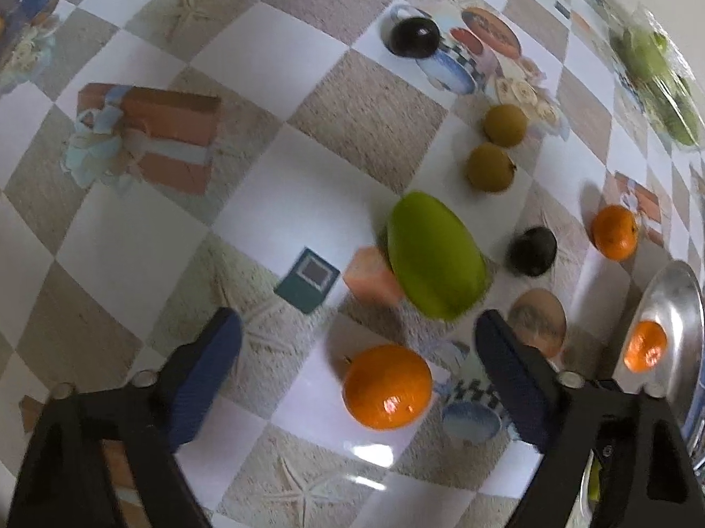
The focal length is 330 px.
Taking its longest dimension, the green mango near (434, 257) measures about 5.2 cm.
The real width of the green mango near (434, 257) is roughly 3.5 cm.
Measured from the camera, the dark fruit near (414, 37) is 15.4 cm away.
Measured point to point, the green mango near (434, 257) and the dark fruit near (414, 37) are 11.6 cm apart.
